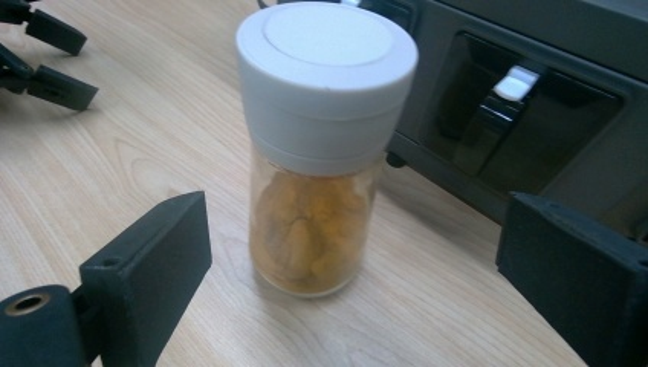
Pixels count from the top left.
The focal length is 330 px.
> From the camera's viewpoint, is the surface at (x=491, y=49) closer in than the surface at (x=123, y=205)? Answer yes or no.
Yes
> Calculate the distance from the surface at (x=37, y=54) to the surface at (x=491, y=49). (Unit: cm) A rough figure will do. Tell me briefly.
About 39cm apart.
> What's the as-the-crow-flies distance from the surface at (x=587, y=190) to the surface at (x=266, y=317) in cm? A rough figure will do. Tell me briefly.
Around 17cm.
> The surface at (x=266, y=317): more than 37cm from the lens or not? Answer yes or no.
No
> How far apart, point to point, are the surface at (x=641, y=136) and the surface at (x=552, y=170) in cm? A rough figure will do. Tell me briefly.
I get 4cm.
> What's the distance to the surface at (x=641, y=136) from the camera position in cm? A rough figure will do. Tell me briefly.
About 14cm from the camera.
